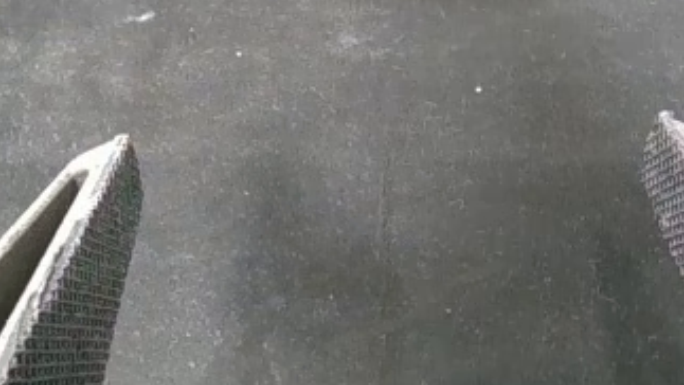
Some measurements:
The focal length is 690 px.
What's the range from the camera to pixel column 598, row 248? Measure in cm. Answer: 19.1 cm.
Camera-to-pixel column 246, row 20 range? Measure in cm. Answer: 21.6 cm.
Estimate the real-world distance between pixel column 382, row 269 and pixel column 246, row 20. Measure in cm. Answer: 9.1 cm.
Compute the depth difference, pixel column 405, row 47 minus pixel column 367, row 341. Measure in cm. Answer: 3.0 cm.
How far away does pixel column 596, row 111 sit from the point where this was shot? Measure in cm. Answer: 20.5 cm.
